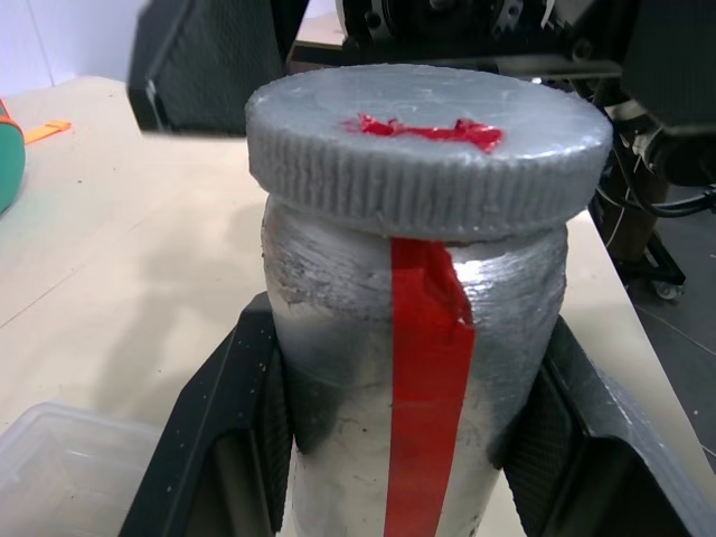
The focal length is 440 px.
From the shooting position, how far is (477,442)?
6.6 centimetres

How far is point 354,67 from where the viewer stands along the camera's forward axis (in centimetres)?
7.7

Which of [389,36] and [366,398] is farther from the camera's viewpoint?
[389,36]

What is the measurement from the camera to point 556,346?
70 mm

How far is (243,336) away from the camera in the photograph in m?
0.072

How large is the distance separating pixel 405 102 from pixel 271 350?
0.042m

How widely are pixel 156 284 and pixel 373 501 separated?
0.917 ft

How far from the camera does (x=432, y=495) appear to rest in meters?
0.072

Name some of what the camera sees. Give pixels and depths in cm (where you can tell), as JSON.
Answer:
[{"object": "box", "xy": [67, 469]}, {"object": "jar", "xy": [415, 368], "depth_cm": 5.8}]

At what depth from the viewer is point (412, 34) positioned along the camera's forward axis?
0.349 feet

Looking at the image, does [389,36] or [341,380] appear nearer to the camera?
[341,380]

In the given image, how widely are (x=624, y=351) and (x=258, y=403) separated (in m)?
0.299

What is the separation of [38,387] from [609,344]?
13.64 inches

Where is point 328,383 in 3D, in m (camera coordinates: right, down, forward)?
(-0.004, 0.016, 0.063)

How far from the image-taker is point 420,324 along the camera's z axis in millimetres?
55

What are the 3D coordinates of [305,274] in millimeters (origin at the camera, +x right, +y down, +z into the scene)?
(-7, 1, 58)

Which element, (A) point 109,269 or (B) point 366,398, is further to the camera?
(A) point 109,269

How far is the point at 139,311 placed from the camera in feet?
0.944
